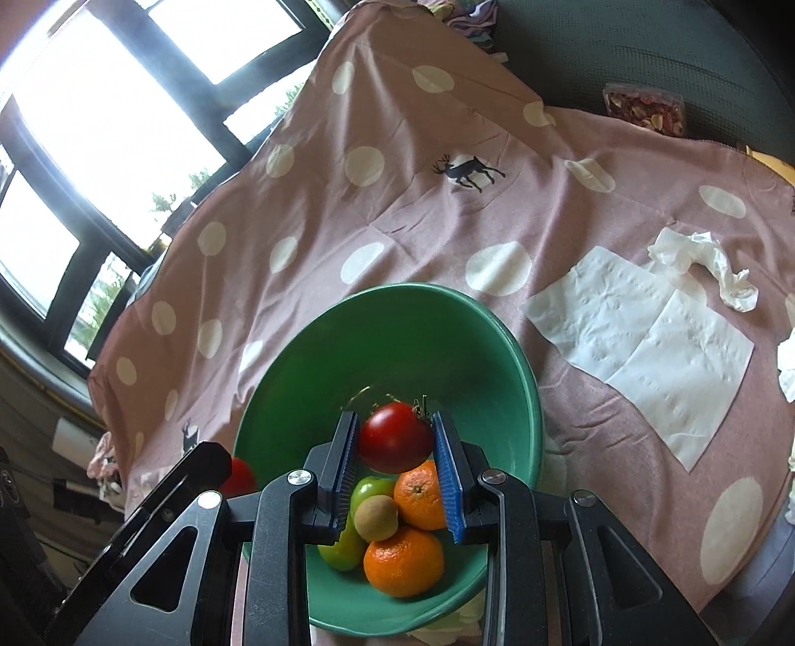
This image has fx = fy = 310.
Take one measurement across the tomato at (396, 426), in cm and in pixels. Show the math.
True size: about 3.0 cm
Edges: (396, 399), (396, 474)
Size in the image = 474 - 399 = 75 px
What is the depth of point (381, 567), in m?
0.132
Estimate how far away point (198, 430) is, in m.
0.390
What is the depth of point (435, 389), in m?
0.215
